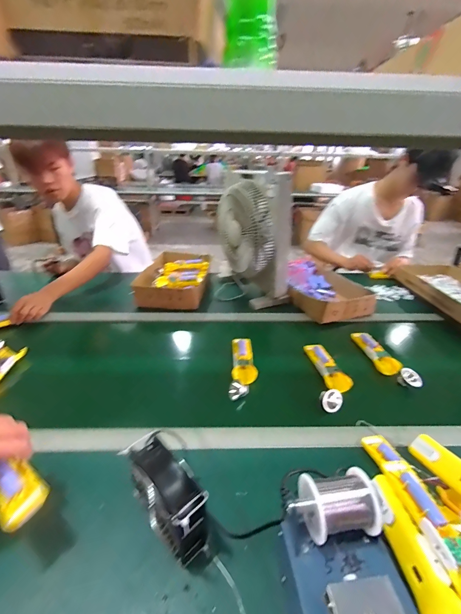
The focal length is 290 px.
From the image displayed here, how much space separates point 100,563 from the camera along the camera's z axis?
368 mm

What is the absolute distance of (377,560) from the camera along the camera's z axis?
0.319 metres

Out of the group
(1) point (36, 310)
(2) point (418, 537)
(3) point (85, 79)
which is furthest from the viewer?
(1) point (36, 310)

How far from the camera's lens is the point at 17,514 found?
331 mm

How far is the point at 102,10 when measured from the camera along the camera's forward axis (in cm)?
30.1

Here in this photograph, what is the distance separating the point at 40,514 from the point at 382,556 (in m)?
0.443

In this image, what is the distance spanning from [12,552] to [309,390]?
0.559m

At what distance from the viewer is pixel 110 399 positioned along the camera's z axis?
78.0cm

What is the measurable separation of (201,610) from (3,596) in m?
0.234

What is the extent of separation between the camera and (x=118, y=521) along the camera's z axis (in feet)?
1.331

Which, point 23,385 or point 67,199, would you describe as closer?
point 23,385

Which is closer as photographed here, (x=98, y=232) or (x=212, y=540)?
(x=212, y=540)

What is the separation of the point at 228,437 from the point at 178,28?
0.580 m

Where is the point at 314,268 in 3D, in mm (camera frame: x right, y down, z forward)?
(344, -156, 1178)

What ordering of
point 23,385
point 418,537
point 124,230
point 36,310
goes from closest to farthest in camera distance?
1. point 418,537
2. point 23,385
3. point 36,310
4. point 124,230

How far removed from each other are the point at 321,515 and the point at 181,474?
17.6cm

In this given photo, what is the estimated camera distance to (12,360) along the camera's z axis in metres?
0.673

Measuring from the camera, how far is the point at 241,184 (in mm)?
934

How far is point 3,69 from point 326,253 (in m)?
1.303

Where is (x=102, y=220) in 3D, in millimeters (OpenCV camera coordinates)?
(-488, -331, 1102)

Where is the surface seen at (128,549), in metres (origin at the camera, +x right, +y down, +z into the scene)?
(-0.133, 0.319, 0.379)

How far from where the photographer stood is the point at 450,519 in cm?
39.3

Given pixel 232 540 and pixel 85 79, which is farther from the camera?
pixel 232 540
